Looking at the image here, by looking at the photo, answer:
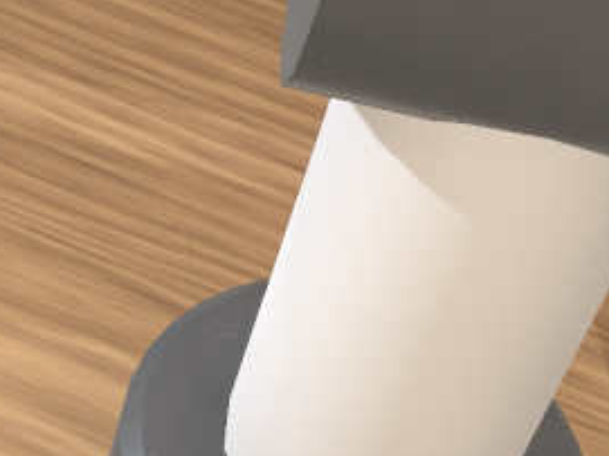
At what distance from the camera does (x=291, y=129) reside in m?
0.589

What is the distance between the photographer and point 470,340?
40.2cm

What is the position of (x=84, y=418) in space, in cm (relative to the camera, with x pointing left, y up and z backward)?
(5.1, -4.4, -51.0)

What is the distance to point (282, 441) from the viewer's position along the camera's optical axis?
0.443m

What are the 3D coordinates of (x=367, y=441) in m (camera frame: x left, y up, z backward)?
(-0.012, -0.042, -0.428)

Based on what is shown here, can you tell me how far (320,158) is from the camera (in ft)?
1.340

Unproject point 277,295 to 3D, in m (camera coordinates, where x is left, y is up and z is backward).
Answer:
(0.005, -0.013, -0.432)

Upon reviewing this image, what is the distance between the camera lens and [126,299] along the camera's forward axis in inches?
21.13

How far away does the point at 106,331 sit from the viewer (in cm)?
52.9

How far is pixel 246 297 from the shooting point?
499 millimetres

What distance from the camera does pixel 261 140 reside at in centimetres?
58.4

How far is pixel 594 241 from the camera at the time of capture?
388 mm
